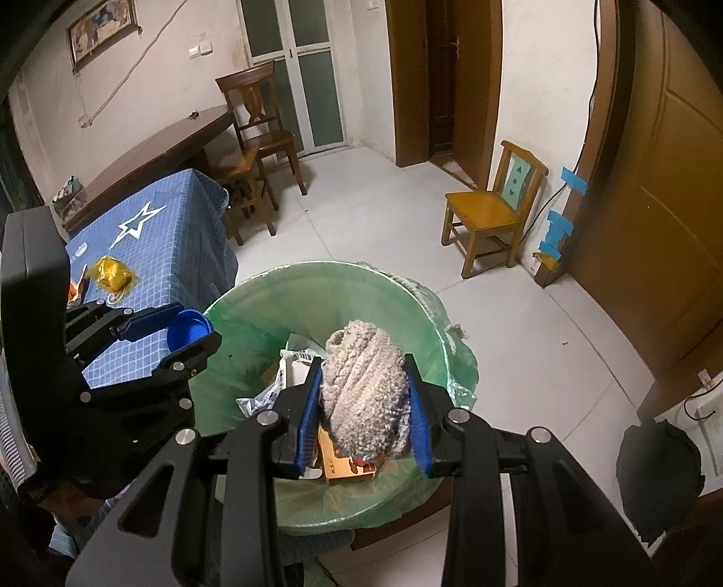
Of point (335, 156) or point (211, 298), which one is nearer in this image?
point (211, 298)

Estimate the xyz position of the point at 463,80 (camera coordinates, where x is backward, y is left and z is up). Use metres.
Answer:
(-1.280, -0.637, 1.410)

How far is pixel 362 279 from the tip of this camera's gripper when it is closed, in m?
0.145

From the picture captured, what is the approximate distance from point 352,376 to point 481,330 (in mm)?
992

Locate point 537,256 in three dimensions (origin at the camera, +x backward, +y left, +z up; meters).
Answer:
(-1.023, -0.745, 0.187)

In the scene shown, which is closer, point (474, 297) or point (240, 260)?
point (474, 297)

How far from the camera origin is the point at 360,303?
281mm

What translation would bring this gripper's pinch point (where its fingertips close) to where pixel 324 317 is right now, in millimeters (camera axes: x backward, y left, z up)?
(-178, 46, 17)

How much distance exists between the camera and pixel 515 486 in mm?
58

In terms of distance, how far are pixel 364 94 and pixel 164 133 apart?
150.4 centimetres

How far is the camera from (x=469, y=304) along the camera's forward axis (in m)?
1.057

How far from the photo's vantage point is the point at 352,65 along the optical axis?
1612 millimetres

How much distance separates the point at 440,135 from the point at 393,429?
7.303 ft

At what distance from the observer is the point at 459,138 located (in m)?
1.667

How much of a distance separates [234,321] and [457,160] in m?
2.055

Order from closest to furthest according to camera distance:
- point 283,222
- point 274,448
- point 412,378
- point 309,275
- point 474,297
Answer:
point 274,448 → point 412,378 → point 309,275 → point 474,297 → point 283,222

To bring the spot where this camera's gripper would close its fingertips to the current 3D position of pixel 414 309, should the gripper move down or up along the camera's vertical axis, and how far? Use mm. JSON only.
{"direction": "up", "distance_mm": 28}

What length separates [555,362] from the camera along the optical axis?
0.848 m

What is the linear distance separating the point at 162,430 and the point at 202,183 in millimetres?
644

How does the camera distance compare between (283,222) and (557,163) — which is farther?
(283,222)

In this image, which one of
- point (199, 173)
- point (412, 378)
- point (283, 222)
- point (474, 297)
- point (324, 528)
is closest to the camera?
point (412, 378)

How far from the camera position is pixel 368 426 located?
8.9cm

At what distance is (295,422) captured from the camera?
0.253 ft

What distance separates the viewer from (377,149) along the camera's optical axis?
6.709 feet

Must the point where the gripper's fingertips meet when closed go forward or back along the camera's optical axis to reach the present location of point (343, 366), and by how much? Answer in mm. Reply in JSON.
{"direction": "back", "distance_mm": 26}

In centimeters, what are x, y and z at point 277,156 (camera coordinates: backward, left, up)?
(-195.0, 70.2, 115.9)

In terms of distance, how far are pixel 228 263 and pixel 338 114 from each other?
2.033 meters
